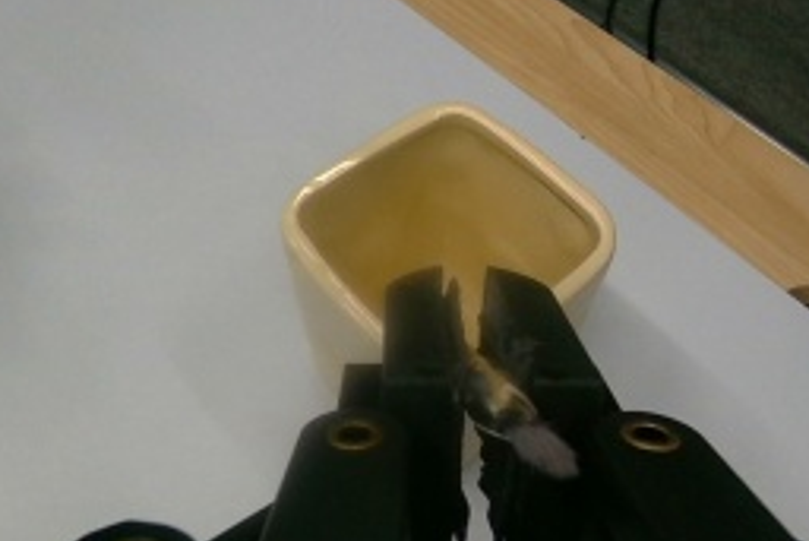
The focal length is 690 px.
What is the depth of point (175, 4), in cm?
42.7
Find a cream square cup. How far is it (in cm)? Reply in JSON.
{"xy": [447, 197], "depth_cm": 26.7}
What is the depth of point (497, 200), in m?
0.251
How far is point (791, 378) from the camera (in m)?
0.301
